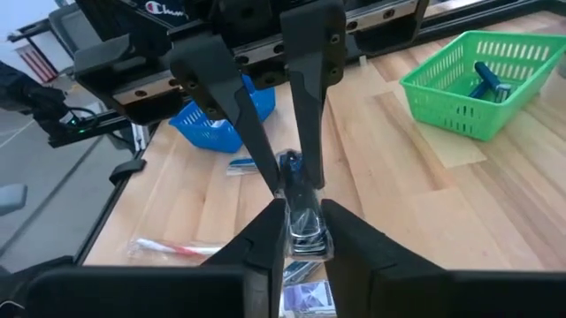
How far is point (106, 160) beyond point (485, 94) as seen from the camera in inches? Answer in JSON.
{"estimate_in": 69.0}
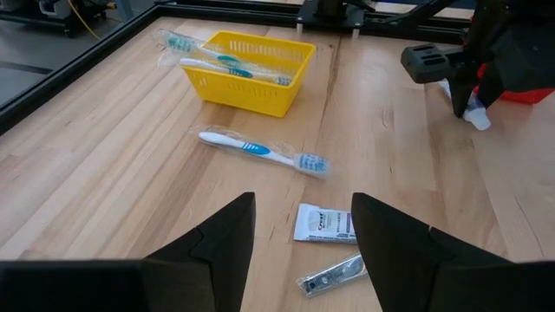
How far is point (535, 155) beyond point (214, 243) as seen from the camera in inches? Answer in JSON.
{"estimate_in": 10.0}
